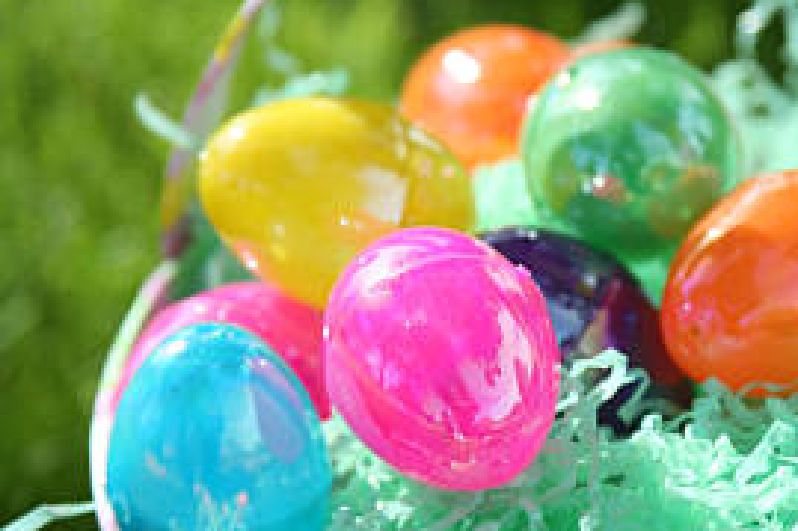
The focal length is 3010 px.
Does the point at (553, 526) fall at a range of less than 100 centimetres from the camera? (yes/no) yes
The blue plastic egg near (218, 470) is how far from the camera in cm? 58.3 centimetres
How much distance separates the camera from the point at (559, 467) in cm? 60.6 centimetres
what depth is the yellow plastic egg near (324, 188) at
(Unit: cm) 63.2 centimetres
